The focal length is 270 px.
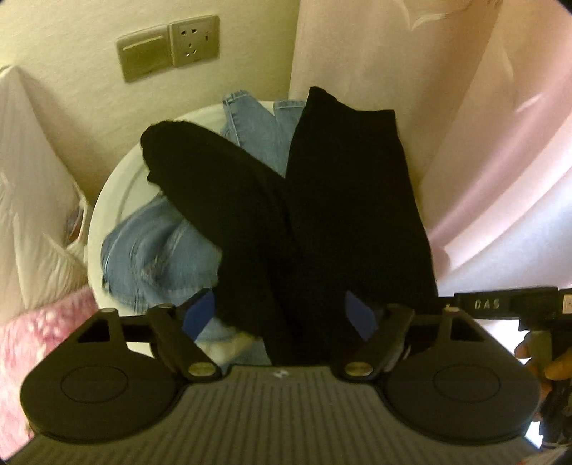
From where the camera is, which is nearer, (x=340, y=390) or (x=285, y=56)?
(x=340, y=390)

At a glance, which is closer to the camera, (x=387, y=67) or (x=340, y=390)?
(x=340, y=390)

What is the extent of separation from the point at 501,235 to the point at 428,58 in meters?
0.295

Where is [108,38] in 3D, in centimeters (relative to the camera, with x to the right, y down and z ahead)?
(-42.7, -46.0, 41.2)

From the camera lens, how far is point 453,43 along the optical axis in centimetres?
26.3

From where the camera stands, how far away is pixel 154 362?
0.058 metres

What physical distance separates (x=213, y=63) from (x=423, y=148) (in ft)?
1.952

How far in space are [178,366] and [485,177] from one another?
0.391 metres

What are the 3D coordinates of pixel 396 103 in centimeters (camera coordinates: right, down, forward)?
(20.2, -22.9, 41.8)

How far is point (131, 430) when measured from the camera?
0.115 feet

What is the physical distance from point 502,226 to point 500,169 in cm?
8.6

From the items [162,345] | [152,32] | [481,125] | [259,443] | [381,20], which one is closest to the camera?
[259,443]

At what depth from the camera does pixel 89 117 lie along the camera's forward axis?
0.548 m

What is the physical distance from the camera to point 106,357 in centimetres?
5.5

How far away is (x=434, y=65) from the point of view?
0.313 meters

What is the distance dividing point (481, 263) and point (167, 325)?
45.3 centimetres

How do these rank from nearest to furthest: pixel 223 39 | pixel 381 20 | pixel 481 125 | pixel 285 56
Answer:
1. pixel 481 125
2. pixel 381 20
3. pixel 223 39
4. pixel 285 56

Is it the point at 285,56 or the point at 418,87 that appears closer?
the point at 418,87

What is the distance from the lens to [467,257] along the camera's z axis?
367 millimetres

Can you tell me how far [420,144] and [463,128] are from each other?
0.108 meters

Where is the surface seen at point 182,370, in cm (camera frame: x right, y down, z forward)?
(-2.6, 3.6, 5.8)

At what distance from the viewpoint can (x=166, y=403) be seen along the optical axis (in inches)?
1.78

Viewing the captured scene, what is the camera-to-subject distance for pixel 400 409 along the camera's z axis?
0.143 feet
